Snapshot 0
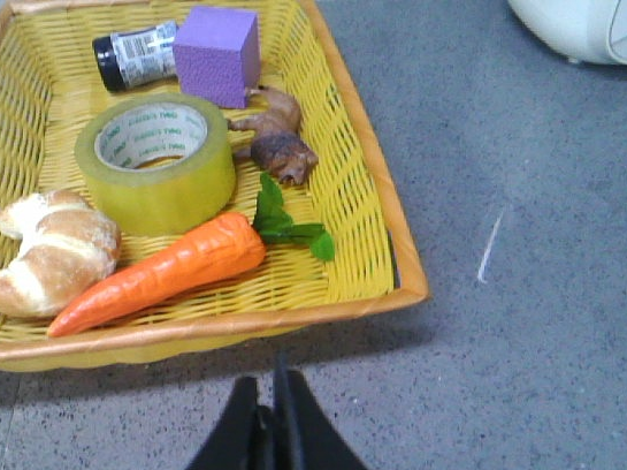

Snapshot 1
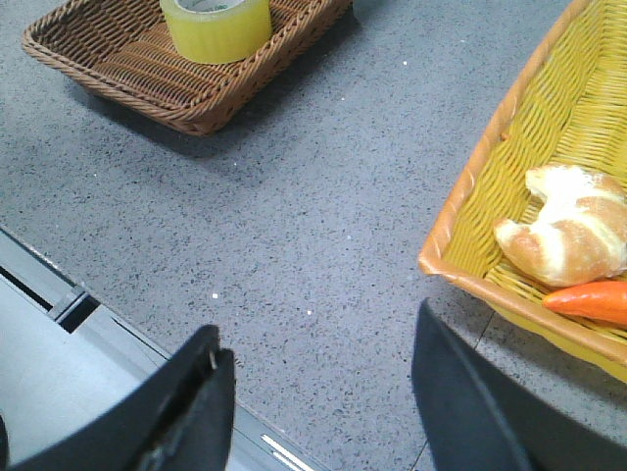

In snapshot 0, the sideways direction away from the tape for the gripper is right.
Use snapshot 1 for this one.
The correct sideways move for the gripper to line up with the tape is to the left.
